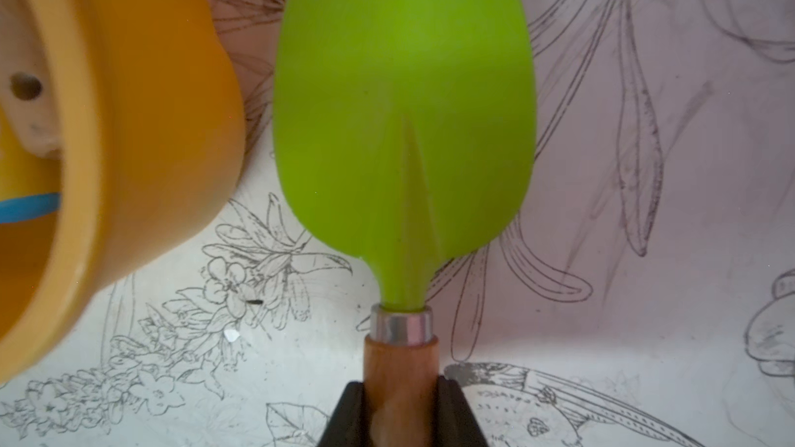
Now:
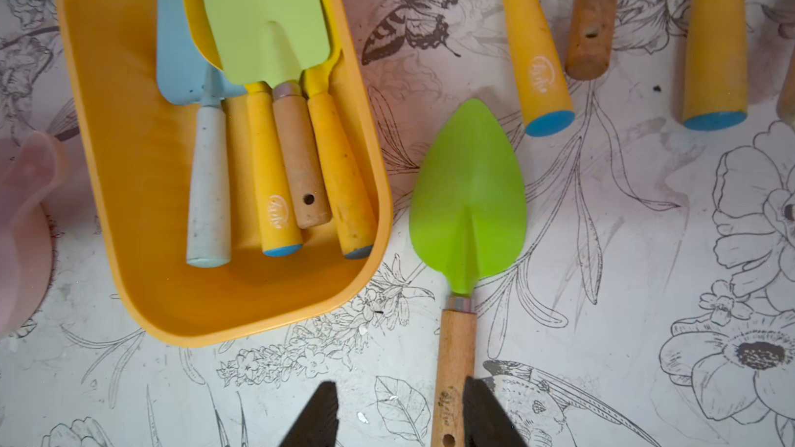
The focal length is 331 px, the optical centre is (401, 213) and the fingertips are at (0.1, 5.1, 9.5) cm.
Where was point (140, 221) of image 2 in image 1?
out of view
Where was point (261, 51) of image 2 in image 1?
out of view
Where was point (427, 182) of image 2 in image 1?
[299, 44]
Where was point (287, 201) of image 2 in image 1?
out of view
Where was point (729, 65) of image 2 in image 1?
out of view
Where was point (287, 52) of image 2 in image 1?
out of view
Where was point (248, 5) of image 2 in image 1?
out of view
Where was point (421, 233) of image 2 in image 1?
[301, 169]
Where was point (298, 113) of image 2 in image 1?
out of view
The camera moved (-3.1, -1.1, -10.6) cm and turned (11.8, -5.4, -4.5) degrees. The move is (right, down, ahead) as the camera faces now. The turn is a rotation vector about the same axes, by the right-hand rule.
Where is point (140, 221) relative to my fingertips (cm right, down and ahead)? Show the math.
Match in image 1: out of view, so can't triangulate
Estimated depth: about 20.1 cm
Right of the camera = (x - centre x) * depth / focal length = (140 - 401) * 20.1 / 331 = -15.8 cm
Down from the camera = (y - centre y) * depth / focal length = (221 - 213) * 20.1 / 331 = 0.5 cm
Offset = (right, down, depth) - fingertips = (-15.8, 0.5, 20.1) - (0.1, 5.1, 9.5) = (-15.9, -4.6, 10.6) cm
If I closed now, would that point be between the fingertips? no
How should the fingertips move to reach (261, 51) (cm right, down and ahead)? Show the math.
Match in image 1: out of view, so can't triangulate
Estimated depth: about 21.5 cm
Right of the camera: about -9.1 cm
Down from the camera: about -9.8 cm
Offset = (right, down, depth) - fingertips = (-9.1, -9.8, 21.5) - (0.1, 5.1, 9.5) = (-9.2, -14.9, 12.0) cm
If I closed now, would that point be between the fingertips? no
